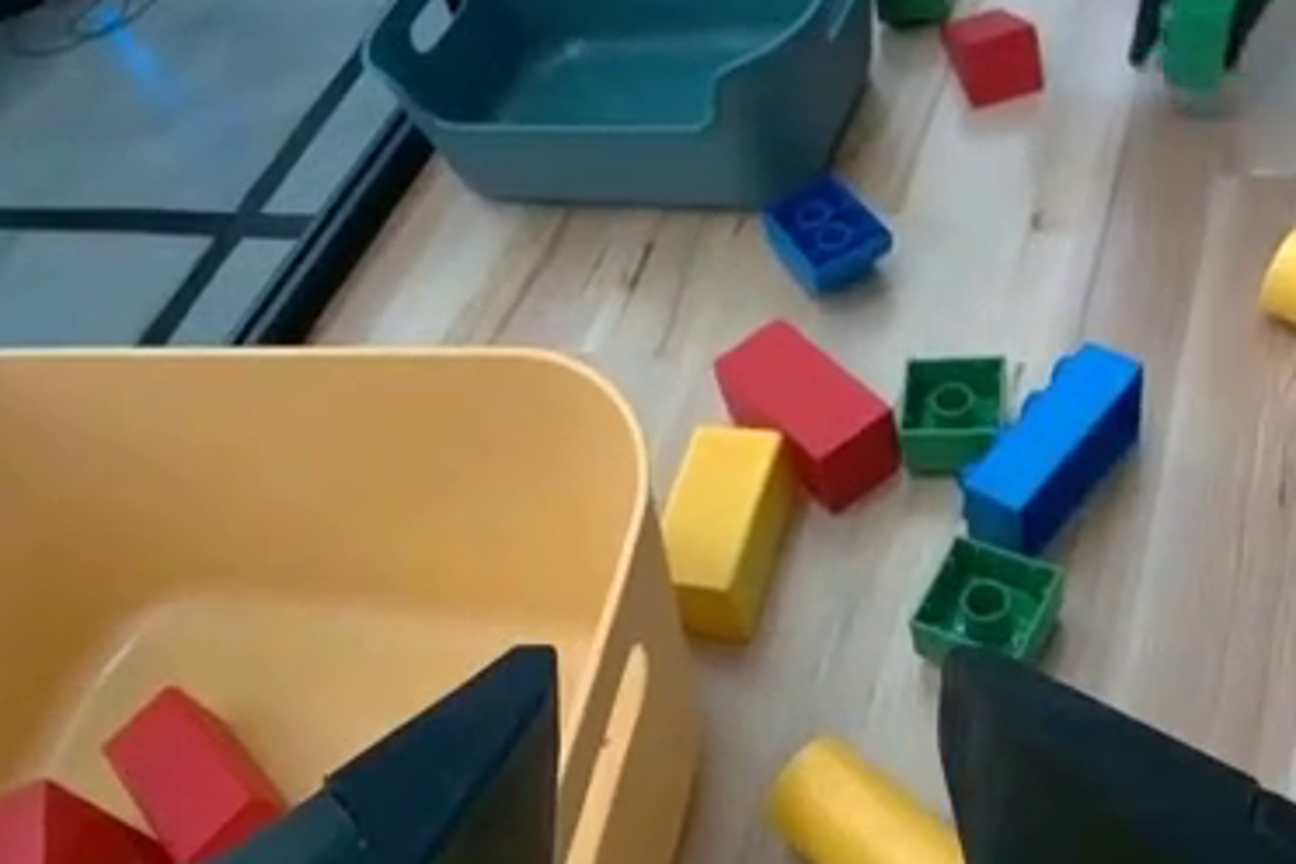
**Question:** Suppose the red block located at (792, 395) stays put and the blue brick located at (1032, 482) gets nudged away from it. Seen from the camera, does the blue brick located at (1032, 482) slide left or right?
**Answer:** right

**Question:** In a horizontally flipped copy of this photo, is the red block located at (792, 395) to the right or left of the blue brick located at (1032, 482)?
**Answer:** right

